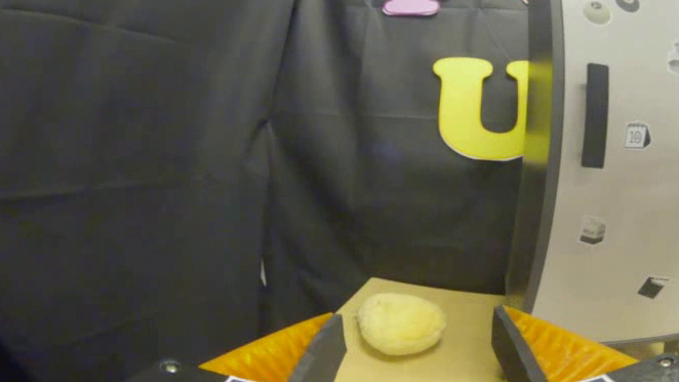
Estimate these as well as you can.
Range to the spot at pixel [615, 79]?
28.5 cm
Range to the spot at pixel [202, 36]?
76.4 cm
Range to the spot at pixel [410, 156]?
89.2 cm
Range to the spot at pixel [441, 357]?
61.1 cm
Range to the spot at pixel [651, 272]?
30.2 cm
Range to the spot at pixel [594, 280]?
35.4 cm
